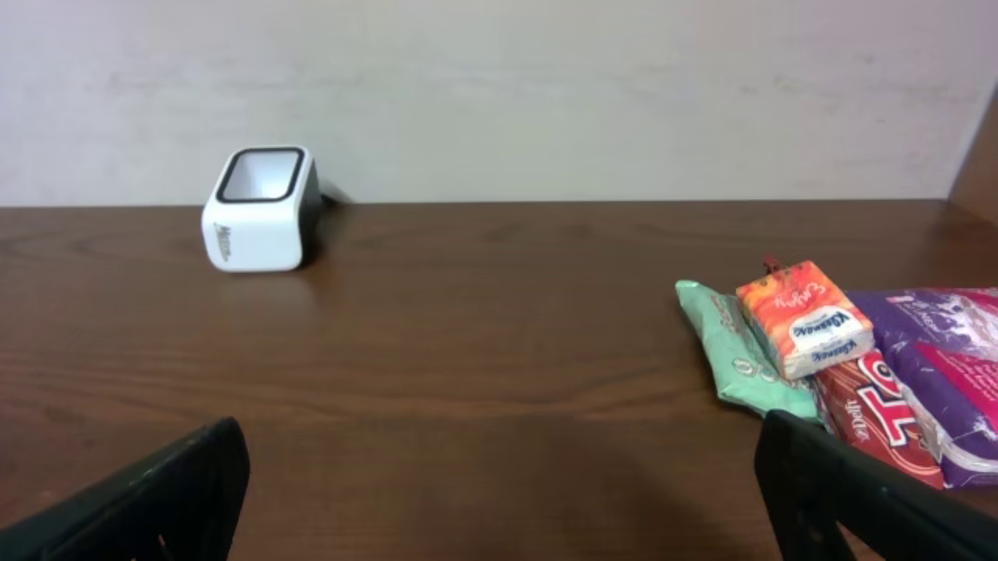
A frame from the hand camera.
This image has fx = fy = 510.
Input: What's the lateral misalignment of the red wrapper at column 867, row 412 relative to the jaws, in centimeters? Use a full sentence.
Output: The sideways correction needed to align the end effector with the red wrapper at column 867, row 412 is 20.8 centimeters to the right.
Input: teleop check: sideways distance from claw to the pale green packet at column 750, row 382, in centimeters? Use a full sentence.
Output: To be in line with the pale green packet at column 750, row 382, the fingertips should slide 15.7 centimeters to the right.
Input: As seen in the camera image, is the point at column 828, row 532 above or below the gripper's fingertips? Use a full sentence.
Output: In the camera image, the point at column 828, row 532 is below the gripper's fingertips.
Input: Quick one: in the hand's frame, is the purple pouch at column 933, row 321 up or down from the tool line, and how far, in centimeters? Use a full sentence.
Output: The up/down offset of the purple pouch at column 933, row 321 from the tool axis, in the gripper's frame, is 8.4 centimeters down.
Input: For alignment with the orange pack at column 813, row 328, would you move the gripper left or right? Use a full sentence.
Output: To reach the orange pack at column 813, row 328, the hand has to go right.
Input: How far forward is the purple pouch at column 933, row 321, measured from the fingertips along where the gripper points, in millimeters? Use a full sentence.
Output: Projected onto the approach axis, the distance from the fingertips to the purple pouch at column 933, row 321 comes to 205 millimeters.
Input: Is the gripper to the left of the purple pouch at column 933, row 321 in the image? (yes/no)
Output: yes
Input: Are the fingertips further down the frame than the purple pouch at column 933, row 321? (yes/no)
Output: Yes.
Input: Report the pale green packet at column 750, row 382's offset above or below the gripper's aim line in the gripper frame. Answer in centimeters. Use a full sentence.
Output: The up/down move of the end effector in its own frame that lines it up with the pale green packet at column 750, row 382 is 11.7 centimeters down.
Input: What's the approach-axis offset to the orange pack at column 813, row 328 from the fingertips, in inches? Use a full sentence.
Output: Along the tool axis, the orange pack at column 813, row 328 sits beyond the tool tip by 7.7 inches.
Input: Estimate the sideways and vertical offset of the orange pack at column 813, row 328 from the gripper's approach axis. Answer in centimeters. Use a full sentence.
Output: To line the gripper up with the orange pack at column 813, row 328 in its own frame, it should move 19.3 centimeters to the right and 8.4 centimeters down.
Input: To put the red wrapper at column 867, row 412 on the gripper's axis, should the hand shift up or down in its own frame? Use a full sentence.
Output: In the gripper frame, pointing straight at the red wrapper at column 867, row 412 requires the gripper to move down.
